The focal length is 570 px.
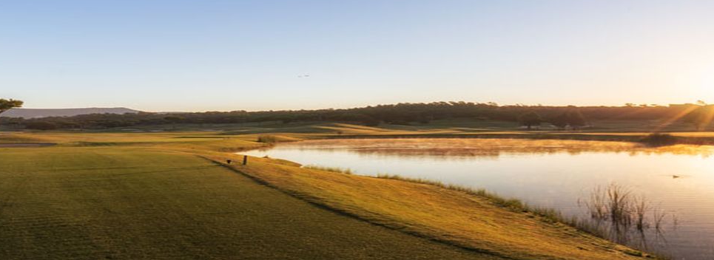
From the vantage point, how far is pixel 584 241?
12573mm

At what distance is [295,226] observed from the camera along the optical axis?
1050 cm

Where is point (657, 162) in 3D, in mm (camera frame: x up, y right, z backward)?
(-2083, 18985, -34019)

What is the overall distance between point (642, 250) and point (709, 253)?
148 centimetres

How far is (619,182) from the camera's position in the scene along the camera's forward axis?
80.6 ft

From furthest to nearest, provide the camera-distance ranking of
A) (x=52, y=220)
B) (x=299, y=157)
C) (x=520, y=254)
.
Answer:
(x=299, y=157), (x=52, y=220), (x=520, y=254)

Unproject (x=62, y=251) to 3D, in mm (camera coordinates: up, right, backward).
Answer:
(-1699, -4102, -8706)

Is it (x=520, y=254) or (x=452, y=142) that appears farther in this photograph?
(x=452, y=142)

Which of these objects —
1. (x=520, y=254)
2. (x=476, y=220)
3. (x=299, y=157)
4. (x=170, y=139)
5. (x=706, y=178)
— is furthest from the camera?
(x=170, y=139)

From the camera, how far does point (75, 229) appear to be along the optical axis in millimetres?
10193

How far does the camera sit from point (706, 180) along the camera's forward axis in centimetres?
2459

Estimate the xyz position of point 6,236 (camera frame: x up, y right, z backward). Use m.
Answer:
(-1.62, -5.35, -9.60)

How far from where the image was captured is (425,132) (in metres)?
77.1

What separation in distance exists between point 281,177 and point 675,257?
1097cm

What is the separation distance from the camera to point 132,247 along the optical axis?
8.92 m

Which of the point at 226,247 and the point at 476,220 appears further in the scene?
the point at 476,220

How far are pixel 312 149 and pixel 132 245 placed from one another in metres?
41.6

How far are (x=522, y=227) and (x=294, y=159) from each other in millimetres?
27048

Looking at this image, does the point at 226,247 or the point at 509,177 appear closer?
the point at 226,247

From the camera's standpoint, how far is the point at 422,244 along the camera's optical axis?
917cm

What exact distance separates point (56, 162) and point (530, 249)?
17.8 metres

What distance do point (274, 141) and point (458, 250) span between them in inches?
2034

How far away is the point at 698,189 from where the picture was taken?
2180 cm
